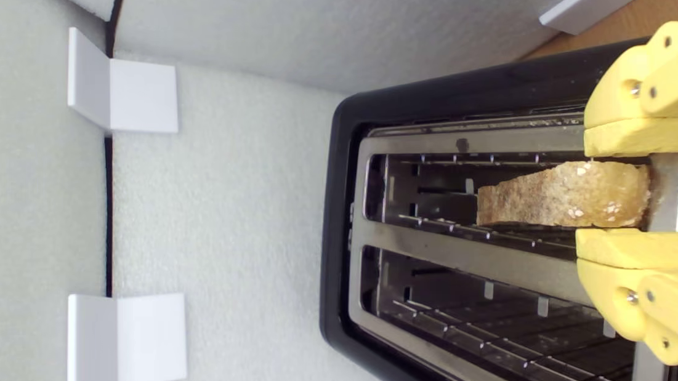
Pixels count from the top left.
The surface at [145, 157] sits 15.4 inches from the camera.
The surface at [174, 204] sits 15.5 inches from the camera.
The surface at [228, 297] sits 15.8 inches from the camera.
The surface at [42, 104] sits 13.9 inches from the camera.
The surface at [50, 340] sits 12.3 inches from the camera.
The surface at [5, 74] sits 12.7 inches from the camera.
